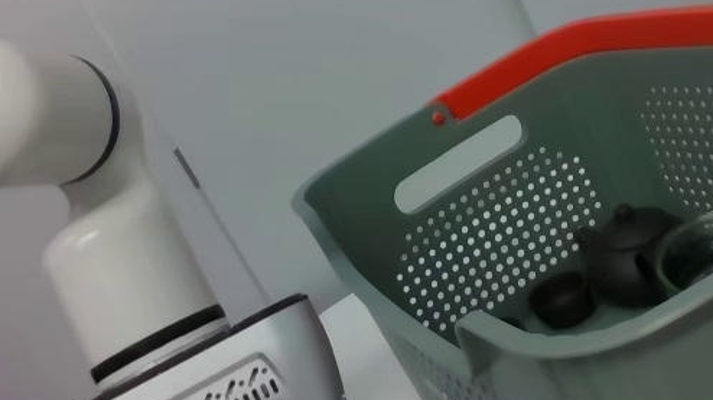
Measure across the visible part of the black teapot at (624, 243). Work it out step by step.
True size ≈ 6.6 cm
Endpoints: (611, 300), (632, 209)
Size in the image = √((632 − 611)² + (300 − 209)²) = 93 px
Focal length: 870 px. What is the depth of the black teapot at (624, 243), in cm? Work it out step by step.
Depth = focal length × true size / size in the image = 870 × 6.6 / 93 = 61.7 cm
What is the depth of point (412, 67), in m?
0.86
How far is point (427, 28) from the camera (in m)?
0.86
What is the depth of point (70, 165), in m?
0.36
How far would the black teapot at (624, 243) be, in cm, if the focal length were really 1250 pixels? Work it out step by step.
Depth = focal length × true size / size in the image = 1250 × 6.6 / 93 = 88.7 cm
